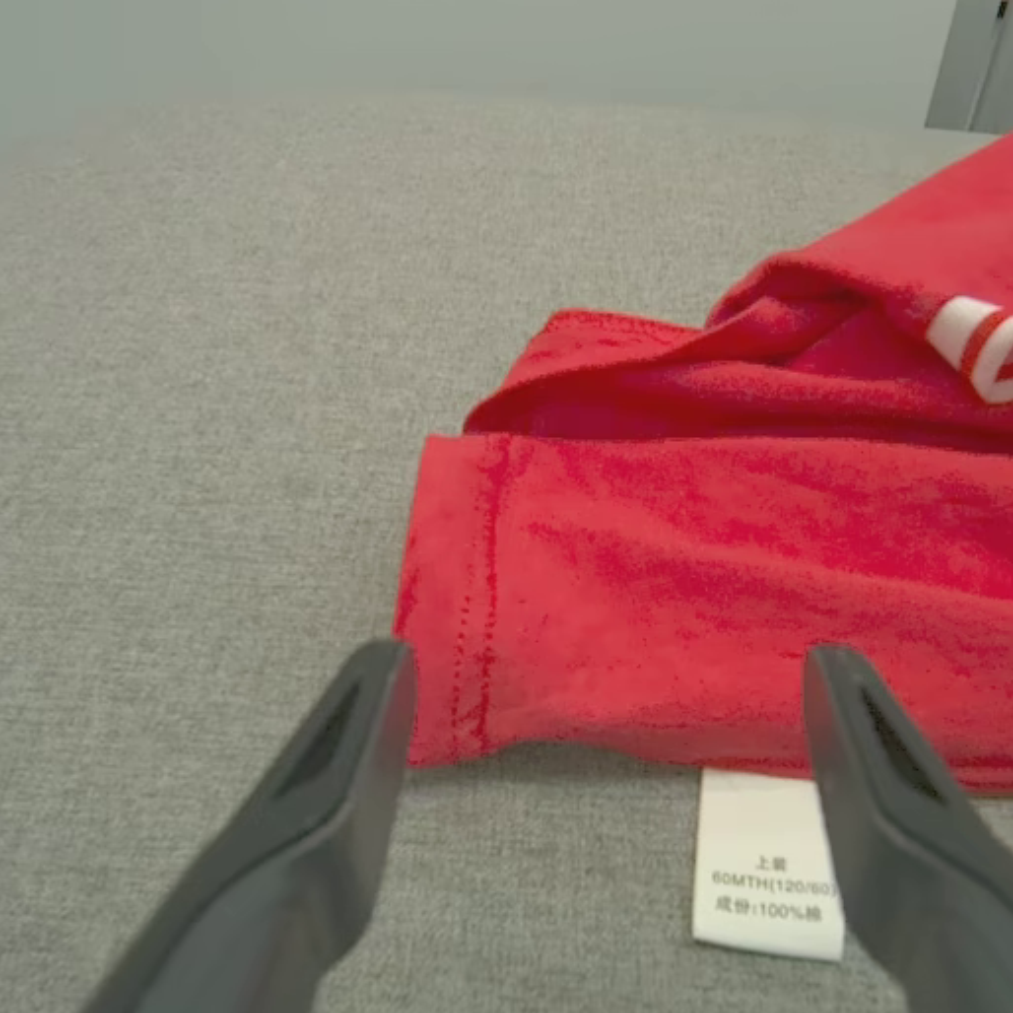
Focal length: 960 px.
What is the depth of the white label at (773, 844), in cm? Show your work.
Physical span: about 3.2 cm
Opposite edges: (765, 952), (778, 779)
Span in pixels = sqrt((778 - 765)^2 + (952 - 779)^2) = 173 px
Distance from the camera = focal length * physical span / span in pixels = 960 * 3.2 / 173 = 17.8 cm
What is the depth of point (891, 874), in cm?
8.0
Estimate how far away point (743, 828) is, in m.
0.174
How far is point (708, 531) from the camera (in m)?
0.191
